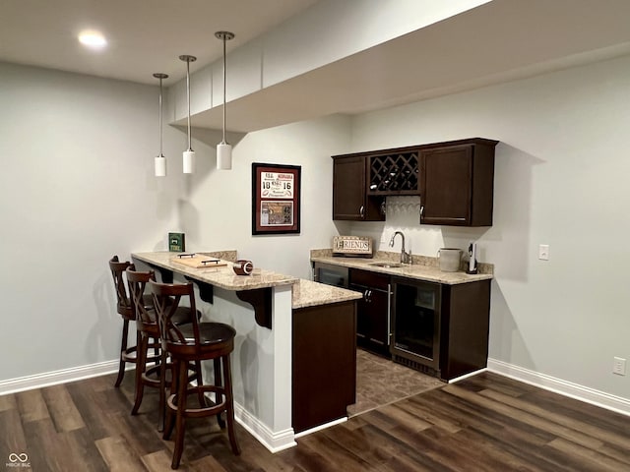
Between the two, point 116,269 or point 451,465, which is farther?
point 116,269

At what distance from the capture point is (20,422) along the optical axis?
3082 mm

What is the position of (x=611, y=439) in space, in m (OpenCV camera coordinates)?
(1.93, 1.33, 2.94)

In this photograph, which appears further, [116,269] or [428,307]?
[428,307]

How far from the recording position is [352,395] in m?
3.20

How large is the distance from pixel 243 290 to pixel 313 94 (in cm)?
134

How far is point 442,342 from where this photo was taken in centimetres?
387

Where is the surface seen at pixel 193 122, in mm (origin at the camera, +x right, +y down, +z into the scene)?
(-1115, -1043, 4133)

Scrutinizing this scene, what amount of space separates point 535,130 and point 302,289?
2.41m

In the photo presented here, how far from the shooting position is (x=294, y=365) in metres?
2.85

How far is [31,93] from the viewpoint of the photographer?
3586 mm

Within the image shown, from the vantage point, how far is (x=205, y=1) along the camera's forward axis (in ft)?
7.54

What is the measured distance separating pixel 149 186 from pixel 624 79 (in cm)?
394

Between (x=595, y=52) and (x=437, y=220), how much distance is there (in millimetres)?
1776

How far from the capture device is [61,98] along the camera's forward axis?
12.2ft

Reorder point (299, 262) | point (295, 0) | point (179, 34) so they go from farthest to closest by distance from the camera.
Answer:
point (299, 262) > point (179, 34) > point (295, 0)

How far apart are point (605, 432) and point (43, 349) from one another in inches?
169

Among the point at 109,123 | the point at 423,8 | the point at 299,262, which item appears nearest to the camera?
the point at 423,8

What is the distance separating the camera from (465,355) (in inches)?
157

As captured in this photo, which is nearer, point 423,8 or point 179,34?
point 423,8

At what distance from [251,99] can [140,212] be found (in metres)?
1.70

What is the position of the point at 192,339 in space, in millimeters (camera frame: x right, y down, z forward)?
(-709, 600, 2605)

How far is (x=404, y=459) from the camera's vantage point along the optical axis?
2.67 meters
